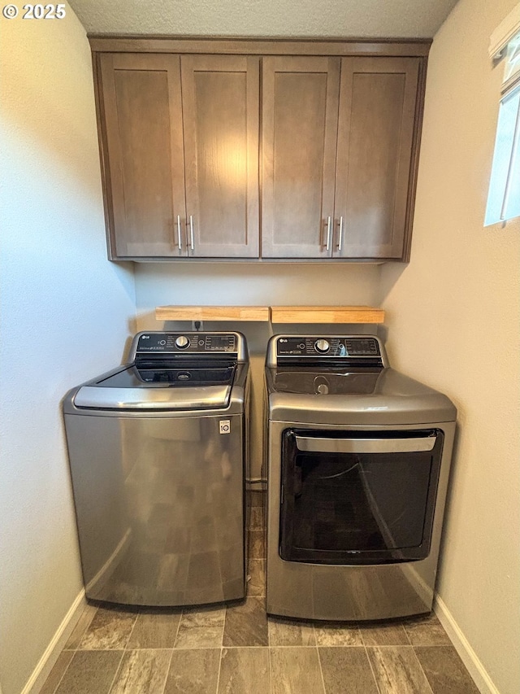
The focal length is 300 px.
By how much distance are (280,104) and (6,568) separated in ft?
6.54

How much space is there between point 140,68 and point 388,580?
2367 mm

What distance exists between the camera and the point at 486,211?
1018 millimetres

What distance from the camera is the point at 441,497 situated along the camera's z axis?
1.14 metres

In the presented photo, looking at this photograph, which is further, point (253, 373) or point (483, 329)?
point (253, 373)

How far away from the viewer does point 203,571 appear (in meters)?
1.22

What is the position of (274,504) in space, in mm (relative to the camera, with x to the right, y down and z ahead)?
(53, 580, 1126)

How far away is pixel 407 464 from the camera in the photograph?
3.63 ft

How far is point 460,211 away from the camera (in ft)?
3.73

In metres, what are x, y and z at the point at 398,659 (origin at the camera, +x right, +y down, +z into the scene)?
(0.51, 1.14, 1.12)

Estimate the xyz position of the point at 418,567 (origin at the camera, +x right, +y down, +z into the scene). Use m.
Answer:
(0.61, 0.85, 1.18)

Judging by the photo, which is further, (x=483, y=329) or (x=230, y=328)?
(x=230, y=328)

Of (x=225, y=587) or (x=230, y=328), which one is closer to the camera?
(x=225, y=587)

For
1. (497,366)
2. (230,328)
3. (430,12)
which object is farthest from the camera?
(230,328)

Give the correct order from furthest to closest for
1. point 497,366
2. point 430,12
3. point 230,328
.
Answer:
1. point 230,328
2. point 430,12
3. point 497,366

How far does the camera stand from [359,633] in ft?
3.96

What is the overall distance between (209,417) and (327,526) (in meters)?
0.60

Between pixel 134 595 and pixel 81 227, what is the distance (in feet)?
5.02

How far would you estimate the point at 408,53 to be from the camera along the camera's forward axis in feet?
4.37

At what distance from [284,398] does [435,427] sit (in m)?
0.55

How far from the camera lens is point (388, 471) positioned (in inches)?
43.5

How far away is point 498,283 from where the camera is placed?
96 cm

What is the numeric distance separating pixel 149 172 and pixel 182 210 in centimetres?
22
